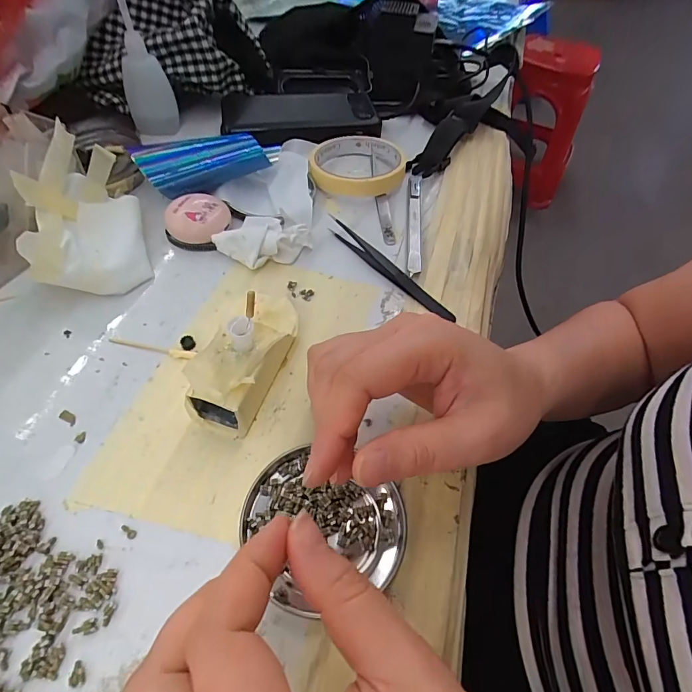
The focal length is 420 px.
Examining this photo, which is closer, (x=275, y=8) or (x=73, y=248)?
(x=73, y=248)

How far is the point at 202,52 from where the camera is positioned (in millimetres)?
399

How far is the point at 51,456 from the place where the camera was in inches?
8.83

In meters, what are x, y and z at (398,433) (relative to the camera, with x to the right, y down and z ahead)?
(0.021, 0.034, 0.164)

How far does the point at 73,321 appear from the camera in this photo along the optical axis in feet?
0.91

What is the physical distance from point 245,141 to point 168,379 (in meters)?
0.20

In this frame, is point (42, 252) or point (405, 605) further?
point (42, 252)

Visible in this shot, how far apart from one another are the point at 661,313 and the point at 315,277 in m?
0.25

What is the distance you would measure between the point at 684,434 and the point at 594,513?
0.10 metres

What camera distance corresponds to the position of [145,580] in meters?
0.19

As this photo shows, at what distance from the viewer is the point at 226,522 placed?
0.688 ft

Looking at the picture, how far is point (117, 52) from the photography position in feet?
1.33

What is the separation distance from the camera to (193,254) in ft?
1.07

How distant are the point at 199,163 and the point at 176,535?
0.896 feet

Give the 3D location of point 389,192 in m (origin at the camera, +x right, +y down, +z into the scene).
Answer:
(0.039, -0.138, 0.375)

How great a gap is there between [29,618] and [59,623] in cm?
1.4

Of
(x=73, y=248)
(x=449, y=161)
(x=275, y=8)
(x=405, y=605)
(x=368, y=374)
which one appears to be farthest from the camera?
(x=275, y=8)

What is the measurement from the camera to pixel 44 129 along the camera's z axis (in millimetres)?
296

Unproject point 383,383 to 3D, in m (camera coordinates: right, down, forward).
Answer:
(0.015, 0.015, 0.166)

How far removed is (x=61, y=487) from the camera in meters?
0.21

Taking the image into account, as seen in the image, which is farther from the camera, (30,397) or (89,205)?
(89,205)

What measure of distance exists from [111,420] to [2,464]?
5.5cm

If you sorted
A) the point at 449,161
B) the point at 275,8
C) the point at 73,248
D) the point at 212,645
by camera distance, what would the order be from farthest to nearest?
the point at 275,8 > the point at 449,161 > the point at 73,248 > the point at 212,645
